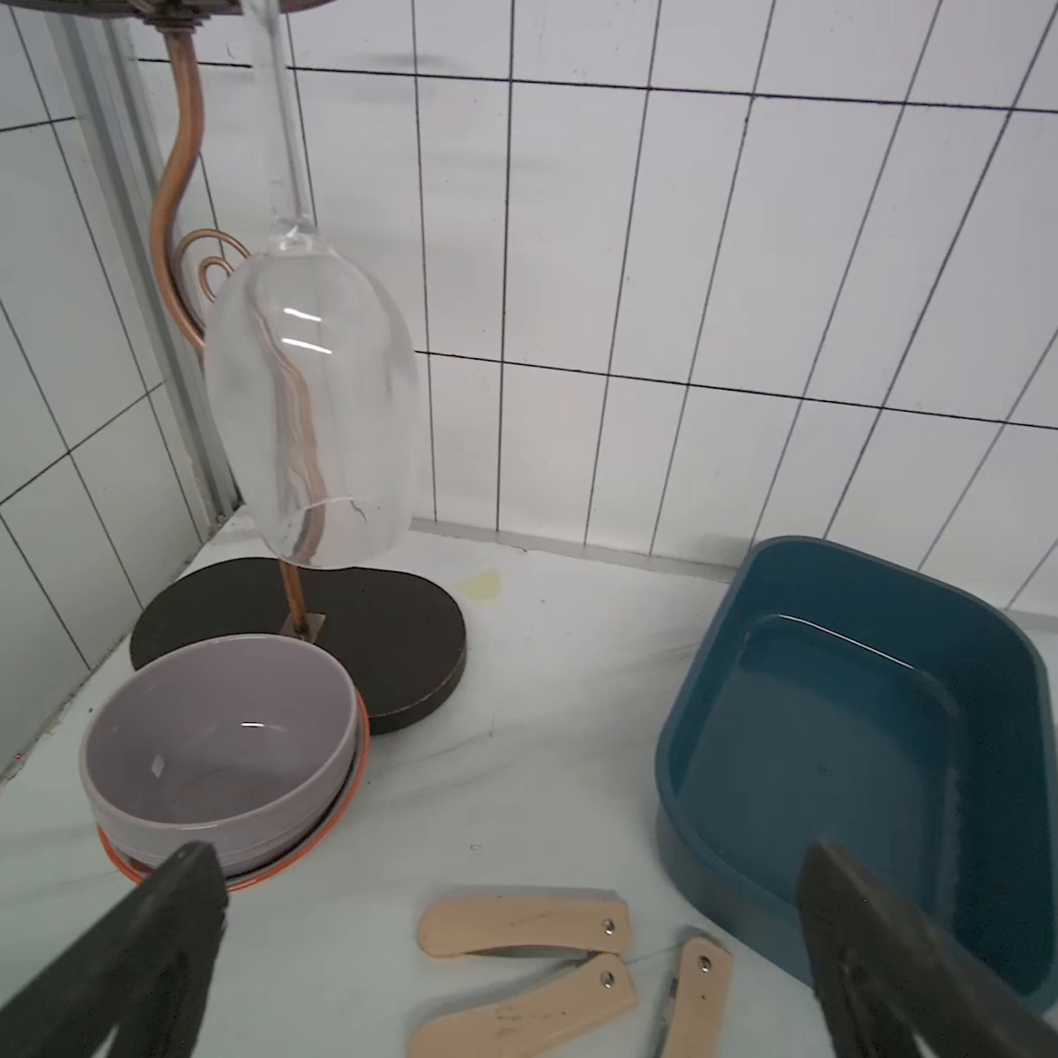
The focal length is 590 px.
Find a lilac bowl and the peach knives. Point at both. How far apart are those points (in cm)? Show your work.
Lilac bowl: at (216, 742), depth ≈ 30.2 cm
Peach knives: at (524, 924), depth ≈ 27.4 cm
Difference across the image ≈ 17.0 cm
Depth difference = 30.2 − 27.4 = 2.8 cm
Distance = √(difference across the image² + depth difference²) = √(17.0² + 2.8²) = 17.2 cm
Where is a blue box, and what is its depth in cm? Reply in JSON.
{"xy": [857, 734], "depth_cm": 35.6}
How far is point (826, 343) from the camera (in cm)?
39.0
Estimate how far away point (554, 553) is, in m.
0.485
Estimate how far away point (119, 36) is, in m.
0.380
